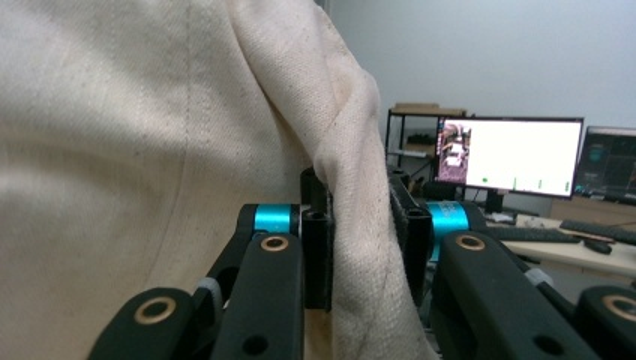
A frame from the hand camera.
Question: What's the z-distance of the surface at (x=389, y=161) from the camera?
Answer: 3.45 meters

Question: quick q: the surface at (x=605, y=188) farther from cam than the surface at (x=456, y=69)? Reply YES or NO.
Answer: NO

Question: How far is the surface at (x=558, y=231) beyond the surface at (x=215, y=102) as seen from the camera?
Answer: 1.28 meters

